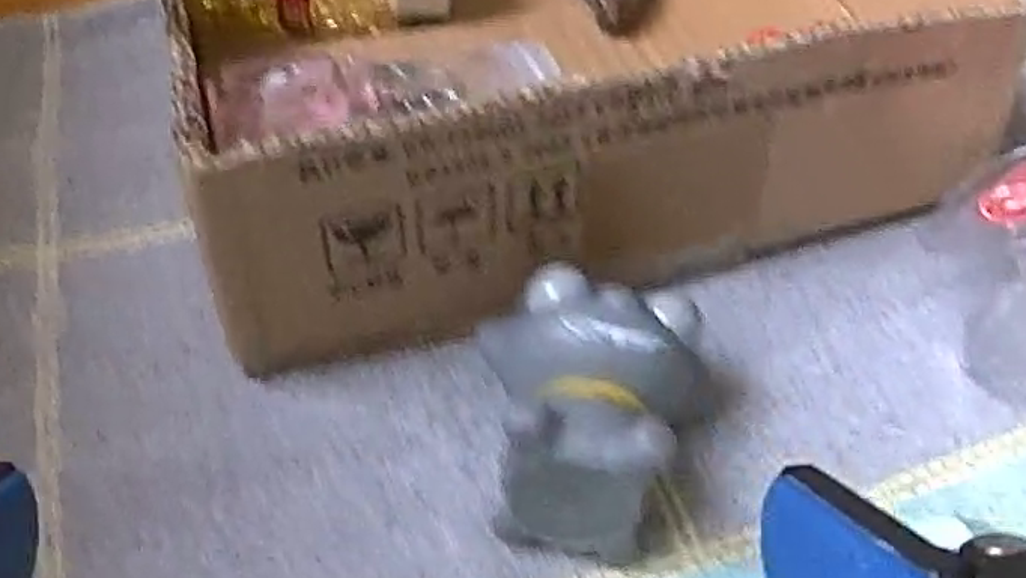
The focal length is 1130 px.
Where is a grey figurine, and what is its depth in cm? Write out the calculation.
Position in the image: (601, 369)
Edges: (559, 549), (609, 286)
Size in the image = √((609 − 559)² + (549 − 286)²) = 268 px
Actual size ≈ 6.3 cm
Distance from the camera = focal length × actual size ÷ size in the image = 1130 × 6.3 ÷ 268 = 26.6 cm
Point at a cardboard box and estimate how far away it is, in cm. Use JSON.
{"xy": [826, 63], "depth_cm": 28.4}
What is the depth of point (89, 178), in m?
0.373
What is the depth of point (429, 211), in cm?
28.0
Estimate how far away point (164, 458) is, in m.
0.284
